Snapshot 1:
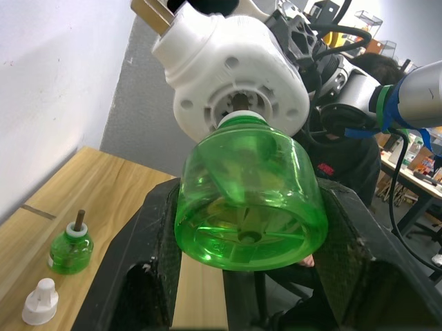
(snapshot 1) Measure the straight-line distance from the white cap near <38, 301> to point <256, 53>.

273 mm

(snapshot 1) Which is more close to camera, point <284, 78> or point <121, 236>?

point <121, 236>

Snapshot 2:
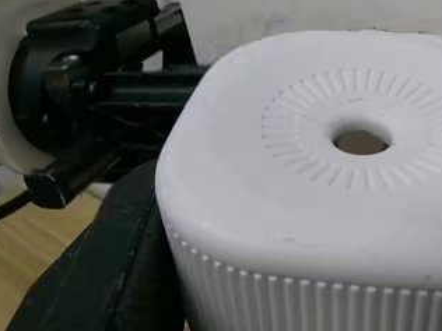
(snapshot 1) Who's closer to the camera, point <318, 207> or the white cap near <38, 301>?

point <318, 207>

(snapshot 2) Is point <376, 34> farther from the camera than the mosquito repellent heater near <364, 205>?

yes

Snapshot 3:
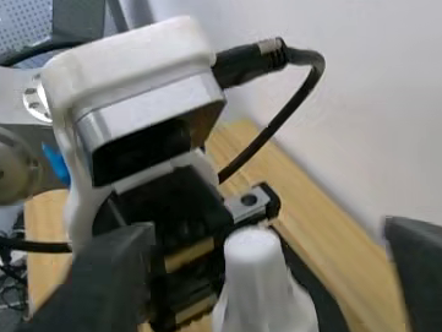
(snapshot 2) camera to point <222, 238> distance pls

66 mm

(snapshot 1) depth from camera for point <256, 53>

104 mm

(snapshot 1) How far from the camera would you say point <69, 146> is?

503 mm

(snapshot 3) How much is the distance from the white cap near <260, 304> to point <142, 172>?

75 mm

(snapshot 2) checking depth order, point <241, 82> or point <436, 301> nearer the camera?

point <436, 301>

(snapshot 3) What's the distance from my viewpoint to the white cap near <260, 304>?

101 mm

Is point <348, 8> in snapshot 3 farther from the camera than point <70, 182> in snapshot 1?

no

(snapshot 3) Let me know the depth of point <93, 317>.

70 mm

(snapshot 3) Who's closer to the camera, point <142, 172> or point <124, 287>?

point <124, 287>

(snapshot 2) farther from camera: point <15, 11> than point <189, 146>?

yes

